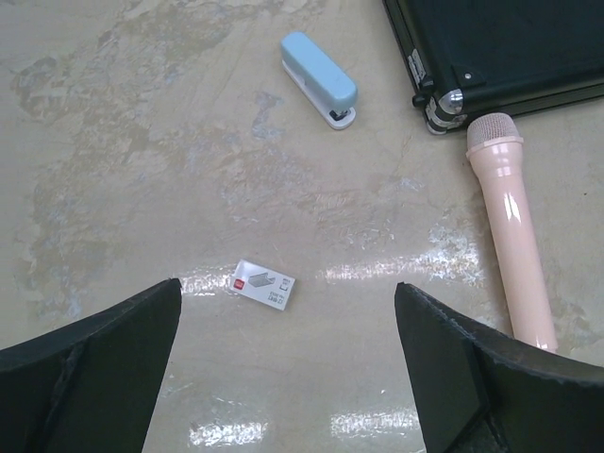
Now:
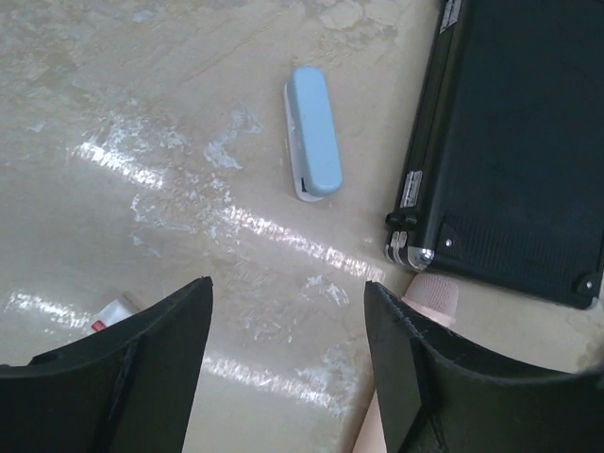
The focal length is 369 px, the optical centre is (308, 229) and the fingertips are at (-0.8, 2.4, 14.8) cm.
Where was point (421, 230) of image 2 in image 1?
[441, 84]
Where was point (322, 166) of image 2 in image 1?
[334, 83]
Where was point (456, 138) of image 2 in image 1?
[424, 4]
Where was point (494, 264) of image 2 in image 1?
[524, 72]
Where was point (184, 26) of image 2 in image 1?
[198, 69]
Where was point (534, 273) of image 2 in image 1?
[570, 59]
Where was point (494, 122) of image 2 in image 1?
out of view
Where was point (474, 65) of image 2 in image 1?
out of view
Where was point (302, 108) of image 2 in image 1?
[299, 59]
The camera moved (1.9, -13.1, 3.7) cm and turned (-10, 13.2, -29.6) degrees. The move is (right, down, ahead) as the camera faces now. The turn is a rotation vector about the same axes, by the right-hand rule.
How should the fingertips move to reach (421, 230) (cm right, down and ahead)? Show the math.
In image 1: (441, 84)
Lens distortion: small
Corrected for the turn = (441, 84) rotated by (10, -13.2, 29.6) degrees = (428, 87)
Shift in y = 87 - 230 = -143 px
Pixels from centre = 87 - 229 = -142 px
Depth = (focal length * move down - pixels from centre * move ahead) / shift = (369 * (-13.1) - (-142) * 3.7) / (-143) = (-4833.9 - (-525.4)) / (-143) = -4308.5 / (-143) = 30.1 cm
Right of the camera = (x - centre x) * depth / focal length = (421 - 308) * 30.1 / 369 = 9.2 cm
Down from the camera = (y - centre y) * depth / focal length = (230 - 229) * 30.1 / 369 = 0.1 cm
From the fingertips = (right, down, depth) - fingertips = (9.2, 0.1, 30.1) - (-0.8, 2.4, 14.8) = (10.0, -2.3, 15.3) cm
If I closed now, would that point be between the fingertips? no
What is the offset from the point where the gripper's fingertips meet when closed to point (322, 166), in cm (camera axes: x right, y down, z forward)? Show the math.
In image 1: (334, 83)
Lens distortion: small
Corrected for the turn = (334, 83) rotated by (10, -13.2, 29.6) degrees = (342, 21)
Shift in y = 21 - 166 = -145 px
Pixels from centre = 21 - 229 = -208 px
Depth = (focal length * move down - pixels from centre * move ahead) / shift = (369 * (-13.1) - (-208) * 3.7) / (-145) = (-4833.9 - (-769.6)) / (-145) = -4064.3 / (-145) = 28.0 cm
Right of the camera = (x - centre x) * depth / focal length = (322 - 308) * 28.0 / 369 = 1.1 cm
Down from the camera = (y - centre y) * depth / focal length = (166 - 229) * 28.0 / 369 = -4.8 cm
From the fingertips = (right, down, depth) - fingertips = (1.1, -4.8, 28.0) - (-0.8, 2.4, 14.8) = (1.9, -7.2, 13.2) cm
If I closed now, would that point be between the fingertips? no
